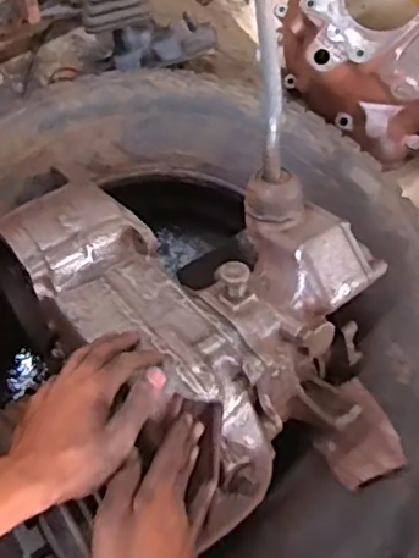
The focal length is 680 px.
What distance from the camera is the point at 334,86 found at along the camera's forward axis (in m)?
0.983

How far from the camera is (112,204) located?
72.2 centimetres

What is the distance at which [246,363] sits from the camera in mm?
641

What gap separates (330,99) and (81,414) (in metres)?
0.683

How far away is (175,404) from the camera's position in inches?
23.53

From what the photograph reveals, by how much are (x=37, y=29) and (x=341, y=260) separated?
68.7cm

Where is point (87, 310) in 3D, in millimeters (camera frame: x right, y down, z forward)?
(-119, 27, 669)

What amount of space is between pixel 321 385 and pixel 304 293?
0.104m

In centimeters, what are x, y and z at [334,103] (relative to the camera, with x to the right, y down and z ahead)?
(19.2, -27.4, 103.4)

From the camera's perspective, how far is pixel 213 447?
611 mm

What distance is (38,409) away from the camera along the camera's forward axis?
1.830ft

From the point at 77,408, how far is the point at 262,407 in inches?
8.29

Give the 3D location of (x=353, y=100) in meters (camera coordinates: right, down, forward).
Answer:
(0.216, -0.270, 1.007)

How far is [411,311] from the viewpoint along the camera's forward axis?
2.674 ft

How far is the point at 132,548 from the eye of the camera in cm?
48.8

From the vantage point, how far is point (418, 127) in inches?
40.18

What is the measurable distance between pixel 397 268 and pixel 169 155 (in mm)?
320
